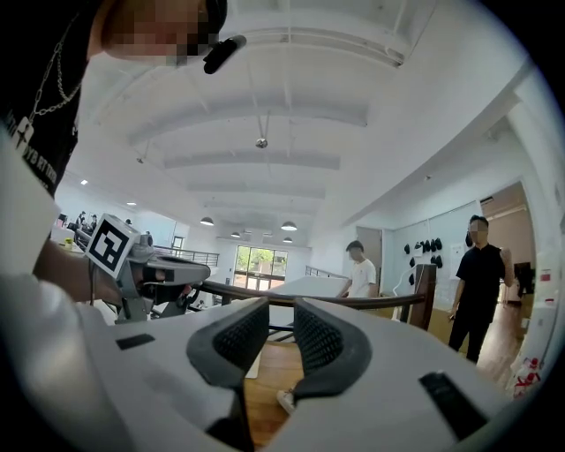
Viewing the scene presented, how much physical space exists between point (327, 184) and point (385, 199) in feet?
8.853

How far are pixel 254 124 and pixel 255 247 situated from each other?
500.8cm

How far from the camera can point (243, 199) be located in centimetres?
501.4

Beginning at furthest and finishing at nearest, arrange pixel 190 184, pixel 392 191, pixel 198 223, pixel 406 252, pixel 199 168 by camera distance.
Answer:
pixel 198 223 > pixel 190 184 > pixel 199 168 > pixel 406 252 > pixel 392 191

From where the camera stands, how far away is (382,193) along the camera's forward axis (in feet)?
4.654

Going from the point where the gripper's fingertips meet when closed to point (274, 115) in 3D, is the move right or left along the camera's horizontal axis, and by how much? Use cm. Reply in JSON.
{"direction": "left", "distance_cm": 14.3}

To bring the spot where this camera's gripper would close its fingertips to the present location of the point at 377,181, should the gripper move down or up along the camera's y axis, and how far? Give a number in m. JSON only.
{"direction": "up", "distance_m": 0.715}

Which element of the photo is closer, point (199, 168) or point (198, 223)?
point (199, 168)

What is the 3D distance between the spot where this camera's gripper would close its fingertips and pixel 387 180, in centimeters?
187.5

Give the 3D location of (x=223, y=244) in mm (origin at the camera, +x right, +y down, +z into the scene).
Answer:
(-2882, 664, 6150)

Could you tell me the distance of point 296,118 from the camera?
6.203ft

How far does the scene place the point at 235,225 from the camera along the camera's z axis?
20.586ft

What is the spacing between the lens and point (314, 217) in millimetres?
5865

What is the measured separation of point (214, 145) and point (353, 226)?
160.79 inches

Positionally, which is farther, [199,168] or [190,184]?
[190,184]

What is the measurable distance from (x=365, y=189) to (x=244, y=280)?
19.208 feet

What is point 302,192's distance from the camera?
14.393 feet

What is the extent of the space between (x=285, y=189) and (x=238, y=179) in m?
1.577

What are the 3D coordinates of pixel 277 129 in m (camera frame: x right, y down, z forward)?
(-0.111, -1.999, 2.272)

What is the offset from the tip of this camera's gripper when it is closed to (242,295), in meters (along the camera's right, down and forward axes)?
(-0.255, 0.362, 0.681)

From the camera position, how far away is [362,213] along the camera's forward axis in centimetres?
208.6

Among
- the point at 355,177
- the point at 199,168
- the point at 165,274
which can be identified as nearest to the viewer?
the point at 165,274

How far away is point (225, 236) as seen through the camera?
20.179 feet

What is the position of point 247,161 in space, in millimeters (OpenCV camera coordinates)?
(-907, -1767, 3122)

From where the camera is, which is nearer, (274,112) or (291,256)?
(274,112)

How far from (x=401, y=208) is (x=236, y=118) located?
175.52 inches

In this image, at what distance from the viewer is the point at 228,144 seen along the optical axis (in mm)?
2647
